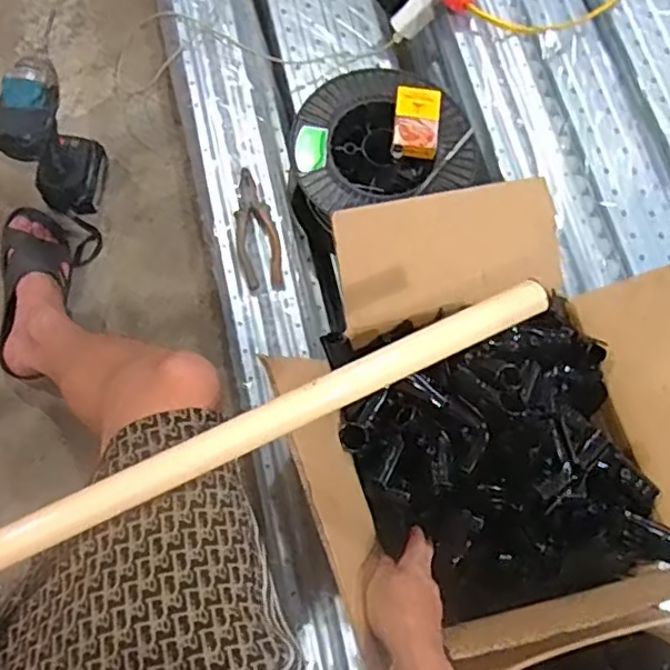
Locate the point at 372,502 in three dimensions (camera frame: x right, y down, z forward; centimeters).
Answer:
(4.0, 17.9, 69.3)

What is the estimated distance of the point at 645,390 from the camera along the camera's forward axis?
2.388 feet

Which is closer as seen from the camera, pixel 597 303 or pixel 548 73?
pixel 597 303

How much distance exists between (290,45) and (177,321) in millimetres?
466

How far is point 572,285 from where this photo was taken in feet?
2.800

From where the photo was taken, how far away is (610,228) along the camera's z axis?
97.1cm

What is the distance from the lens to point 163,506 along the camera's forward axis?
1.523ft

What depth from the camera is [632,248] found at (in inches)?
37.60

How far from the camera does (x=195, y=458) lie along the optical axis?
1.553 ft

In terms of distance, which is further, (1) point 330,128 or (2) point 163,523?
(1) point 330,128

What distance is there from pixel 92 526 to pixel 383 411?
0.334 meters

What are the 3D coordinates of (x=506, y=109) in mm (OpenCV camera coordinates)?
(239, -316, 921)

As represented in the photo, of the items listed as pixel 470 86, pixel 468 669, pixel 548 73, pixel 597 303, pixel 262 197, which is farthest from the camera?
pixel 548 73

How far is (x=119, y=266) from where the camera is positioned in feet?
3.203

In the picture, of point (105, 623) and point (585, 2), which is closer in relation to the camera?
point (105, 623)

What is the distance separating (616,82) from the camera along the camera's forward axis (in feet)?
3.401

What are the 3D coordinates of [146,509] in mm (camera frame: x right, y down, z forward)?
(-137, 126, 464)

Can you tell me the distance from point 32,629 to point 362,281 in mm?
461

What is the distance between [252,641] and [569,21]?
1.035 meters

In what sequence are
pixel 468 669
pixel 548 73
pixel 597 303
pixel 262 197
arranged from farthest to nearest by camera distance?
pixel 548 73 → pixel 262 197 → pixel 597 303 → pixel 468 669

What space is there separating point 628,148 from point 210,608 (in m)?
0.900

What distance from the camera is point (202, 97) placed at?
89.9 centimetres

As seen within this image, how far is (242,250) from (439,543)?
425 millimetres
